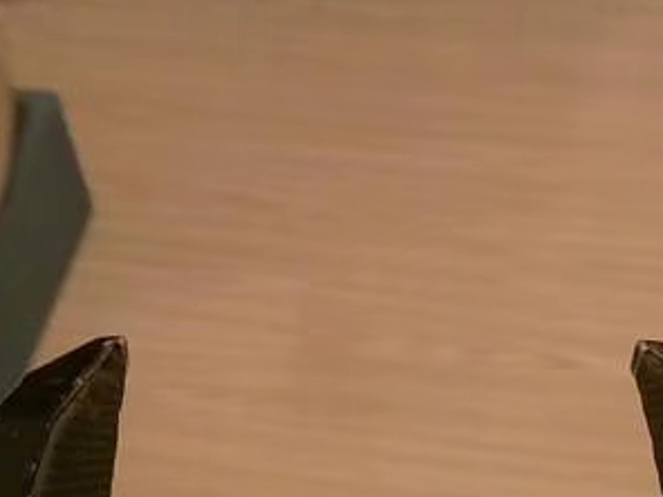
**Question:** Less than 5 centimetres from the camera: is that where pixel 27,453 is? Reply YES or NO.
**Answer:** NO

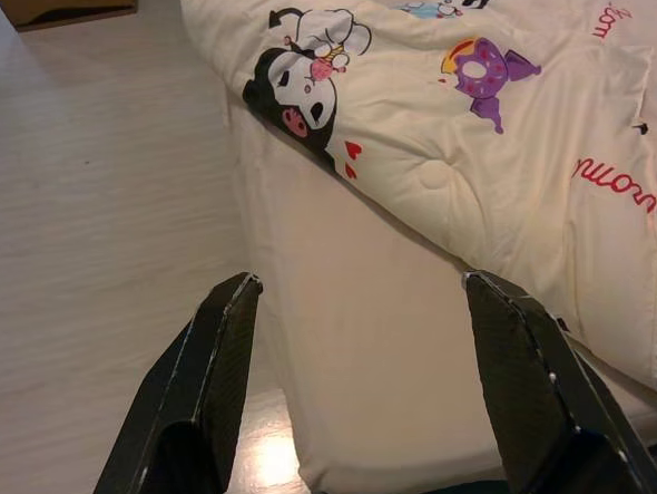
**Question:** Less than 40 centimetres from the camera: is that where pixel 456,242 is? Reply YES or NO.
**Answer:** NO

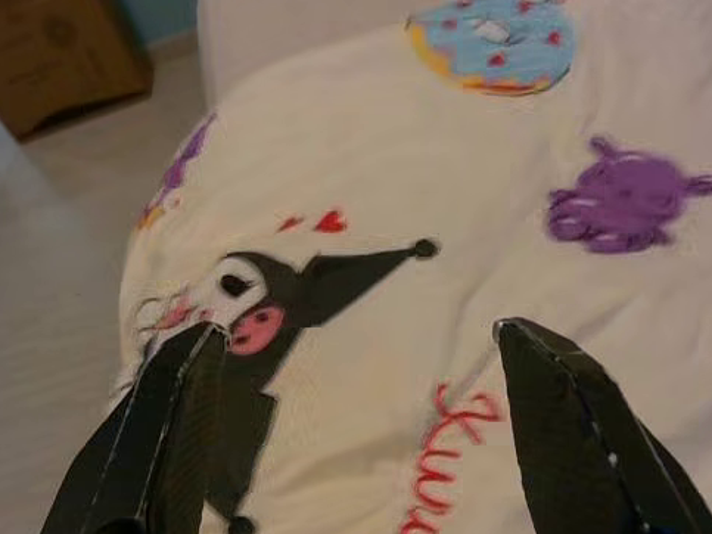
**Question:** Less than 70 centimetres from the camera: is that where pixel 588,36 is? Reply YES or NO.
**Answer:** YES

